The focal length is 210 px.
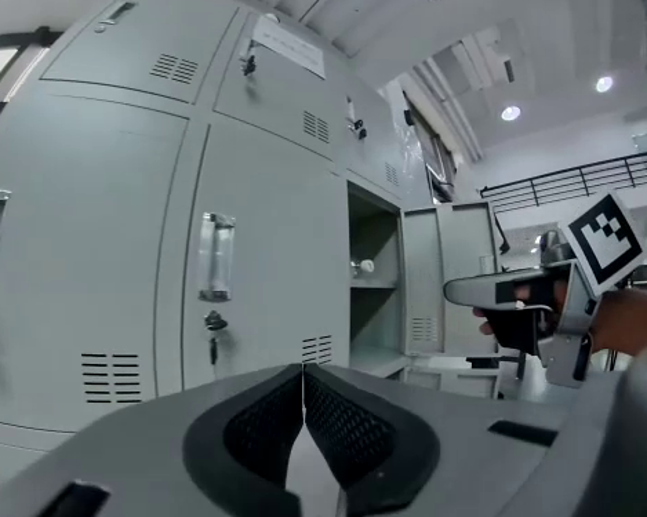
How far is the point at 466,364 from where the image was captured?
1.569ft

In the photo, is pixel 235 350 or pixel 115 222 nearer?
pixel 115 222

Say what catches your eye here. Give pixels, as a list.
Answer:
- open locker (374, 280)

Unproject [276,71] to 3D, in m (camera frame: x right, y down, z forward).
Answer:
(-0.091, -0.408, 0.353)

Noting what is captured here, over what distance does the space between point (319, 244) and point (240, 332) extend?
195mm

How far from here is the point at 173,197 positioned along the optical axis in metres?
0.213

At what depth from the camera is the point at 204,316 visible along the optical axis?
218mm

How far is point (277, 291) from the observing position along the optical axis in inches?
11.58

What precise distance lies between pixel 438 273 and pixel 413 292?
8.7 cm

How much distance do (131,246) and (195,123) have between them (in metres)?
0.196

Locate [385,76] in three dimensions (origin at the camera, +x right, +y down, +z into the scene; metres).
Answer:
(0.497, -1.362, 1.262)

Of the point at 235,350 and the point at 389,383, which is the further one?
the point at 235,350

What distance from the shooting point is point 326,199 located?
1.280ft

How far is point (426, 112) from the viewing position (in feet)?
12.735

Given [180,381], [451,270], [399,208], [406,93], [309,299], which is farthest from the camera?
[406,93]

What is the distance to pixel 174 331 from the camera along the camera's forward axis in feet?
0.651

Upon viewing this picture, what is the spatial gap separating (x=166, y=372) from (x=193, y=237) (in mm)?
168

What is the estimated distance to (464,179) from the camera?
4.023ft
